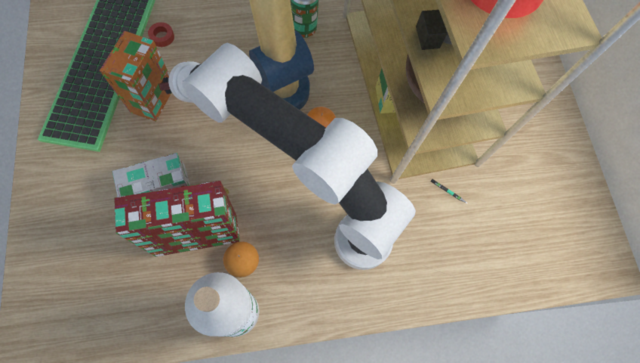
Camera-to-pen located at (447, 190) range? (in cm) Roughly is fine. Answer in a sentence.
The estimated depth of the pen located at (447, 190) from the camera is 95 cm.
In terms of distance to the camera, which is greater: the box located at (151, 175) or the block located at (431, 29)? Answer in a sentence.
Between the box located at (151, 175) and the block located at (431, 29), the greater distance from the camera belongs to the box.
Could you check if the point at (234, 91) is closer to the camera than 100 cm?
Yes
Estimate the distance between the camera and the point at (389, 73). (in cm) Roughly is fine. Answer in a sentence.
The point at (389, 73) appears at a camera distance of 87 cm.
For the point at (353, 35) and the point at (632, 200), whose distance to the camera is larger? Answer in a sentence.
Between the point at (632, 200) and the point at (353, 35), the one that lies farther from the camera is the point at (353, 35).
